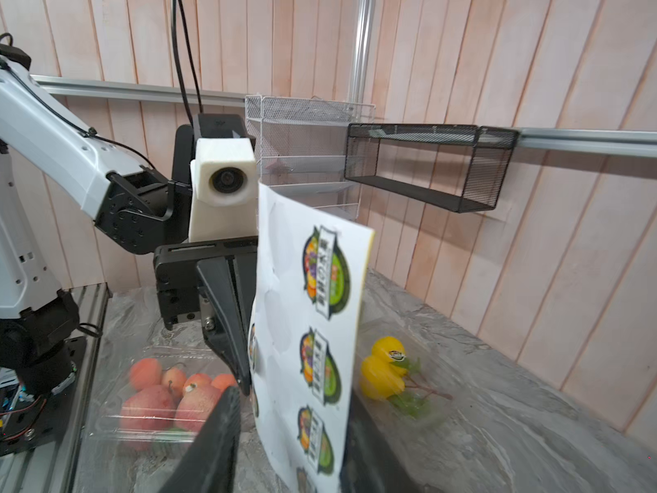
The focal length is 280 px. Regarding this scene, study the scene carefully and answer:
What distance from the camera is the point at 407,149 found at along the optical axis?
2.476 feet

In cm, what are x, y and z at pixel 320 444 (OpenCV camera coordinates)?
(-0.3, 5.2, 7.8)

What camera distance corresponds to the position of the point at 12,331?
306 mm

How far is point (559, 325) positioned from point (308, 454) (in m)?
0.620

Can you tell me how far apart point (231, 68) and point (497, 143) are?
0.607m

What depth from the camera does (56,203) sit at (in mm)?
541

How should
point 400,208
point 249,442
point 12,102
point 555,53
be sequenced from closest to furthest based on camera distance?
point 12,102 → point 249,442 → point 555,53 → point 400,208

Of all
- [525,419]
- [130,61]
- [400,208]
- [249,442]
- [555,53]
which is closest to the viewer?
[249,442]

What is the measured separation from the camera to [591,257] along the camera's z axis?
507 mm

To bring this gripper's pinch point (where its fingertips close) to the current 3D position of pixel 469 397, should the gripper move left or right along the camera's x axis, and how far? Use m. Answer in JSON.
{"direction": "right", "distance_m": 0.237}

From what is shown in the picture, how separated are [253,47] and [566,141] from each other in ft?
2.202

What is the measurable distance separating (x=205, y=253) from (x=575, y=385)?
2.155ft

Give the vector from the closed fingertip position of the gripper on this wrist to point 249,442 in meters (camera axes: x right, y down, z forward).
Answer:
(-0.095, 0.198, 0.270)

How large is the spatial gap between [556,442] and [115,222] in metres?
0.627

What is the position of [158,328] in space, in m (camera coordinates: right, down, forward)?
(-0.355, 0.158, 0.530)

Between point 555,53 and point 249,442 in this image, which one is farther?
point 555,53

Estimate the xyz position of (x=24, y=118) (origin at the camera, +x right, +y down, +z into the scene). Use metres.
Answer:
(-0.294, -0.116, 0.225)

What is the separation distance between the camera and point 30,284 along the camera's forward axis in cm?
30.7

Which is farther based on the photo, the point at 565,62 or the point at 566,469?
the point at 565,62

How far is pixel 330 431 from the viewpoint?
74mm

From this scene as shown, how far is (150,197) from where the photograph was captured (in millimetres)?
246

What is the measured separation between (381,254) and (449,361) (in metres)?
0.373

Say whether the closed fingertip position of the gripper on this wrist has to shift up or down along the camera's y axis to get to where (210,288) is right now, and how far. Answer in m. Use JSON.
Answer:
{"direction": "up", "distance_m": 0.025}

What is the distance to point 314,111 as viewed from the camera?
69.1cm

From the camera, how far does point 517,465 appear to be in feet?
1.317

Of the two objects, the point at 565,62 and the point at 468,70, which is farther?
the point at 468,70

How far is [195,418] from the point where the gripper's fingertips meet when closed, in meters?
0.310
